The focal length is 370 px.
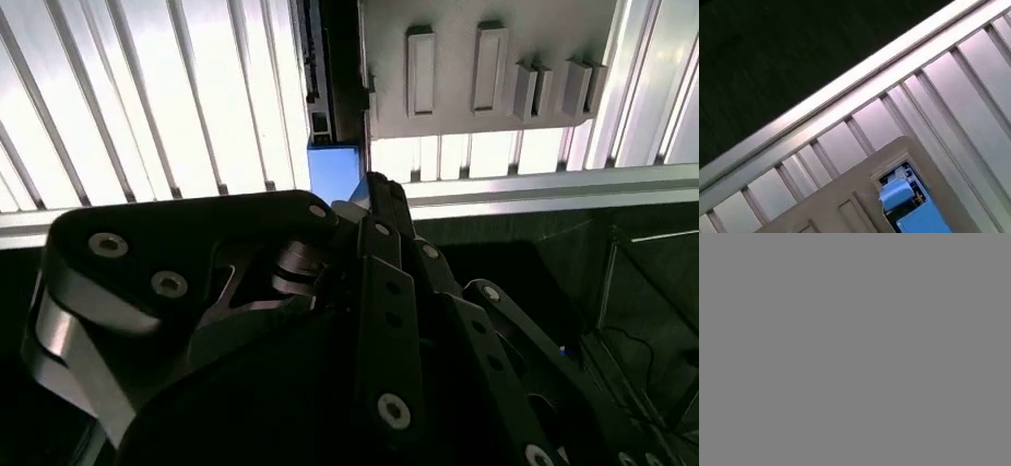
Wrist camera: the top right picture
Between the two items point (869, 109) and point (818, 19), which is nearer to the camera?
point (869, 109)

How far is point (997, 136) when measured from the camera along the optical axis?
1.080 ft

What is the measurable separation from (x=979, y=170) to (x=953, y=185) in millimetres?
28

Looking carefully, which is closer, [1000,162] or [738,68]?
[1000,162]

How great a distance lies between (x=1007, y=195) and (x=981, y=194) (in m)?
0.025

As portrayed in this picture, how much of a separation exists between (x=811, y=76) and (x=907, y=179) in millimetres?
974

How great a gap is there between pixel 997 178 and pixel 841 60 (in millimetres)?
877

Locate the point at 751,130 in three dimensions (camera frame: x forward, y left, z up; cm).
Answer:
(117.3, 32.4, -4.4)

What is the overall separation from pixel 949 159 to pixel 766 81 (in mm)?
930

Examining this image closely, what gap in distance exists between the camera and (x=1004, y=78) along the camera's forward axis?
33.1 centimetres

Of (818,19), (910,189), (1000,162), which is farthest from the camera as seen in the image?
(818,19)

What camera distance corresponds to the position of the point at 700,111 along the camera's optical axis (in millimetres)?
1198

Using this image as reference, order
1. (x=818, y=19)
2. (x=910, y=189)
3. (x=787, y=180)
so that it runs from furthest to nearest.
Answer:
(x=818, y=19), (x=787, y=180), (x=910, y=189)

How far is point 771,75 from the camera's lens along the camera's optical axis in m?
1.176

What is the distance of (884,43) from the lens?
3.744ft

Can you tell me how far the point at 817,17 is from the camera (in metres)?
1.172

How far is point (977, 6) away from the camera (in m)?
0.339

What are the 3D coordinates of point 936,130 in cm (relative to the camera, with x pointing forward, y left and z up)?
(33.7, -7.6, -1.3)

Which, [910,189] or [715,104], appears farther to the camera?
[715,104]

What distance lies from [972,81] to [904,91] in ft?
0.214

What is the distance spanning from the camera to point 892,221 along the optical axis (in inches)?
7.46

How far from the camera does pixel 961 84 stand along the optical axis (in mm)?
335

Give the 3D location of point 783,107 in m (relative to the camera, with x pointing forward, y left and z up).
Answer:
(1.164, 0.223, 0.028)
